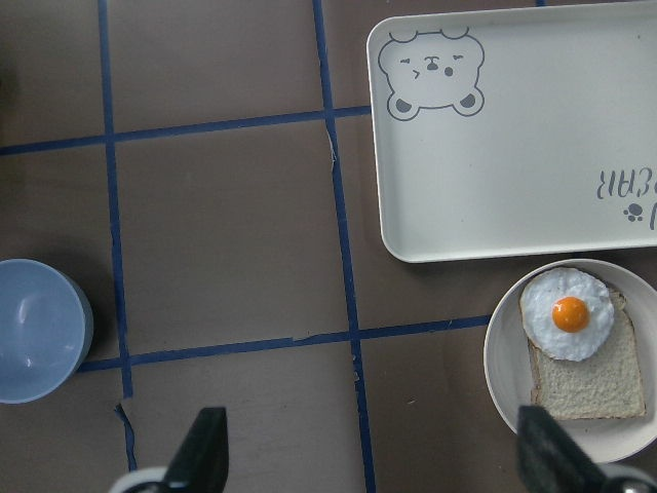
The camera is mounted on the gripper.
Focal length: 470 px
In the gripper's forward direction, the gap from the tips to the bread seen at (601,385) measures 12 in.
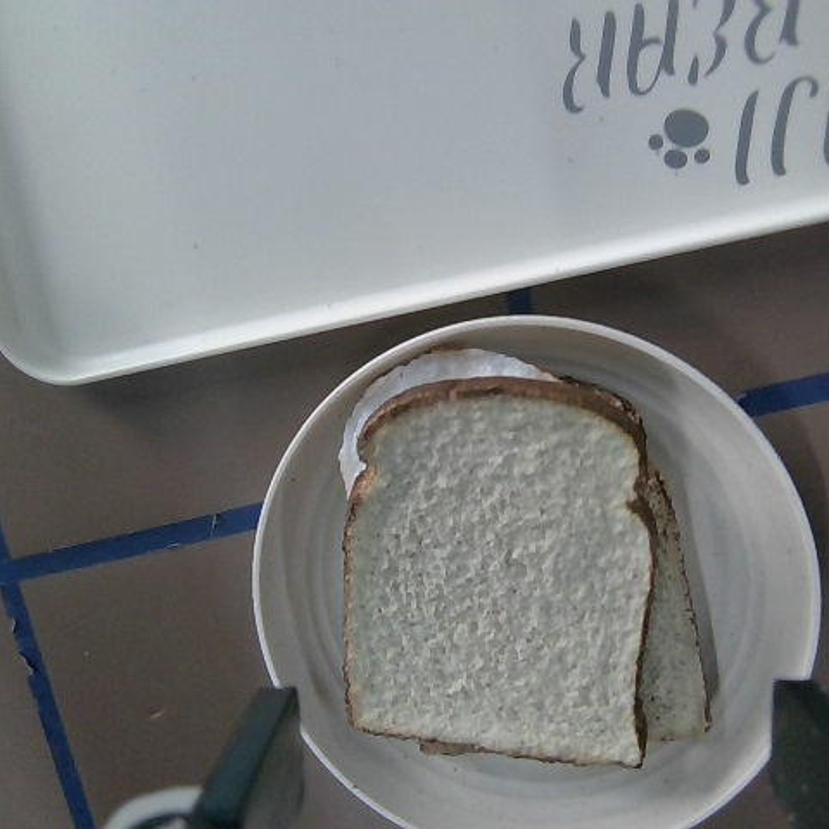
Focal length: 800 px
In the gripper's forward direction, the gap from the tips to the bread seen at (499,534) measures 4 in.
